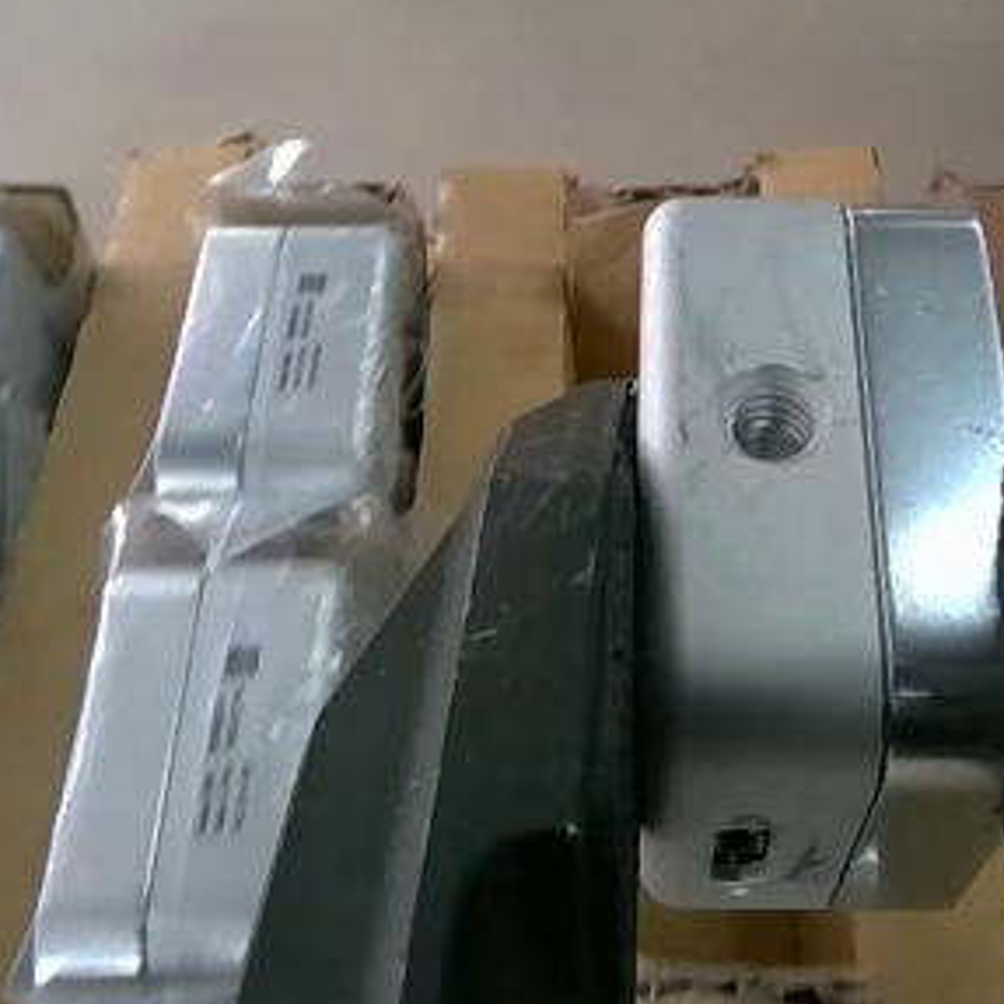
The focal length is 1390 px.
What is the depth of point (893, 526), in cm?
7.5
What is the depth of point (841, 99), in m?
0.26
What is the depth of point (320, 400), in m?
0.15
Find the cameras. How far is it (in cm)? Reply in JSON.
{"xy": [813, 526], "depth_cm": 7.5}
